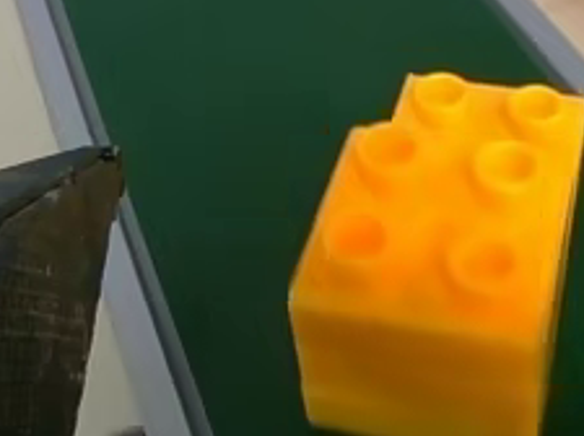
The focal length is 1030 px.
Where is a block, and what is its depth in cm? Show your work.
Location: (426, 289)
Edges: (308, 243), (562, 281)
Apparent size = √((562 − 308)² + (281 − 243)²) = 257 px
Real size ≈ 2.9 cm
Depth = focal length × real size / apparent size = 1030 × 2.9 / 257 = 11.6 cm
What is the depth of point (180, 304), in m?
0.14
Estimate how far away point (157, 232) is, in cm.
14.9
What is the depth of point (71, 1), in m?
0.20
